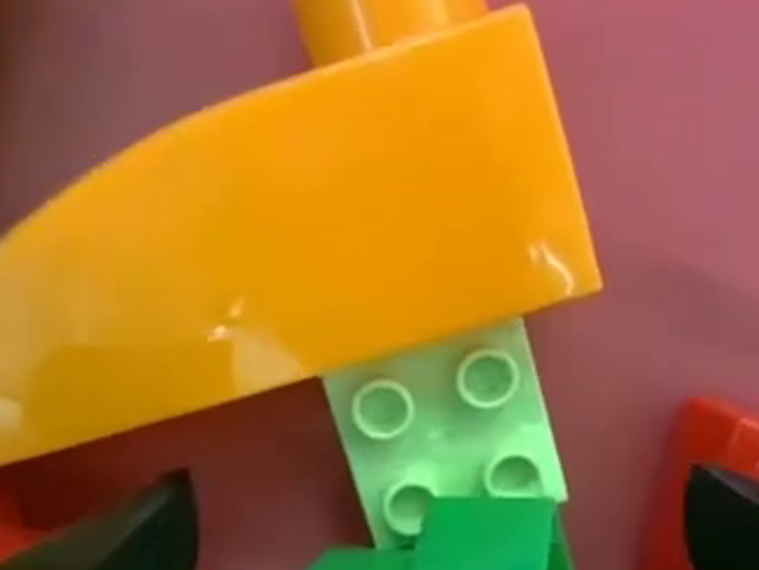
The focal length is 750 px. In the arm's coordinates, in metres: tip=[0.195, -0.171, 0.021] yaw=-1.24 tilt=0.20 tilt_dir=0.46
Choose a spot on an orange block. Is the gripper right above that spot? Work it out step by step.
Orange block: pixel (266, 236)
Spot straight below the gripper: (461, 512)
Gap right in the image ≈ -0.027 m
Gap up in the image ≈ 0.039 m
Image right, in the arm's axes = (cos(yaw), sin(yaw)) = (cos(-1.24), sin(-1.24)) = (0.325, -0.946)
Image up, in the arm's axes = (-sin(yaw), cos(yaw)) = (0.946, 0.325)
Move = gap right · image right + gap up · image up = -0.027 · (0.325, -0.946) + 0.039 · (0.946, 0.325) = (0.028, 0.038) m
Target = tip + move = (0.195, -0.171) + (0.028, 0.038) = (0.223, -0.133) m
Distance to move = √(0.028² + 0.038²) = 0.047 m
Lined up (within 0.02 m)? 0.047 ≥ 0.02, so no
